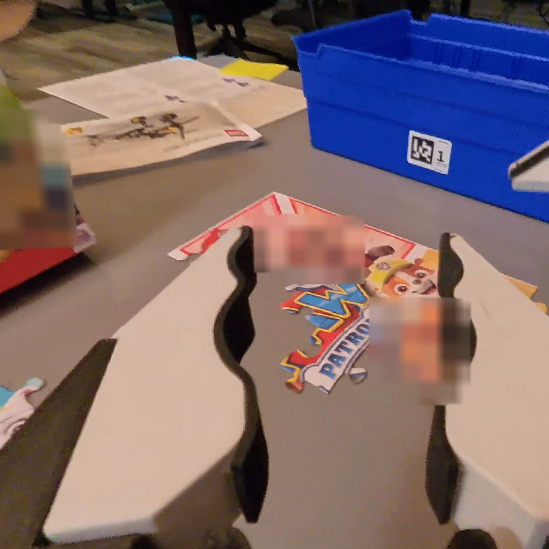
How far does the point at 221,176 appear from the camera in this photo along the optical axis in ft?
1.496

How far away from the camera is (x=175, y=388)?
8.6 centimetres

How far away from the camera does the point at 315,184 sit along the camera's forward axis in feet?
1.430

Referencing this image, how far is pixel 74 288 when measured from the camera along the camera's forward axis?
336 mm

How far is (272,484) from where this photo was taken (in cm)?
21.2

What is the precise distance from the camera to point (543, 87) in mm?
479

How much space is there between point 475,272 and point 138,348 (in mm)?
74

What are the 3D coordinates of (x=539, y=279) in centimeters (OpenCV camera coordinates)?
(18.5, 0.4, 30.8)

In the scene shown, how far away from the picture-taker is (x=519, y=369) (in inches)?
3.13

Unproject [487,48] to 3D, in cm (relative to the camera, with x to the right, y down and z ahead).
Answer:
(23.9, -25.2, 50.9)

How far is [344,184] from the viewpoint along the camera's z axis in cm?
43.6

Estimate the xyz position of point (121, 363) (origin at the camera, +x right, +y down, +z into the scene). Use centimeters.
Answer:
(-2.6, 1.6, 9.3)

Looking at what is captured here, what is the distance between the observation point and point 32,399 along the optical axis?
0.265 meters
